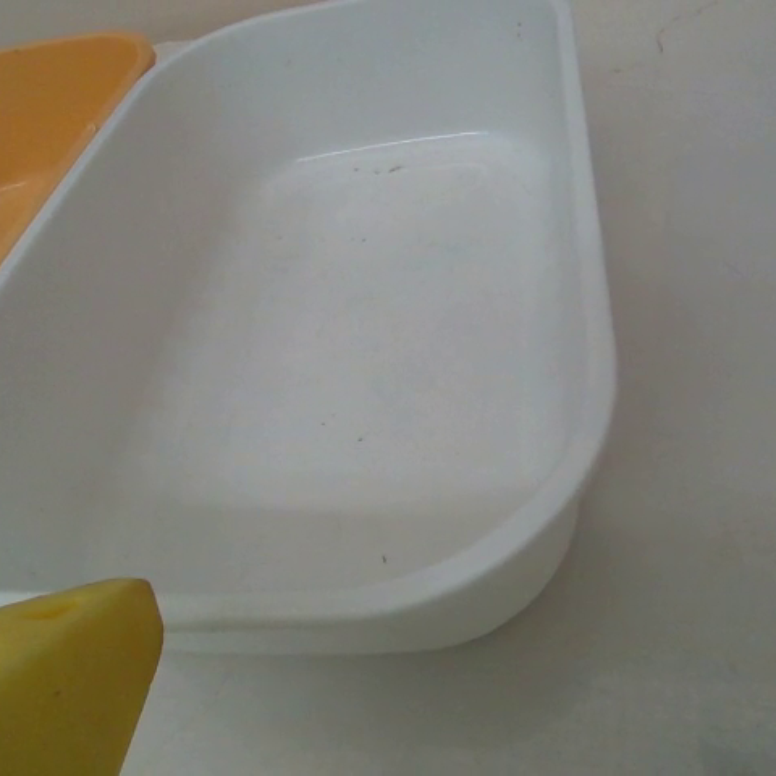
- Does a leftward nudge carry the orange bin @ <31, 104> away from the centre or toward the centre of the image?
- away from the centre
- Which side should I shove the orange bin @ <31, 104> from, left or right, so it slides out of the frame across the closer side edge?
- right
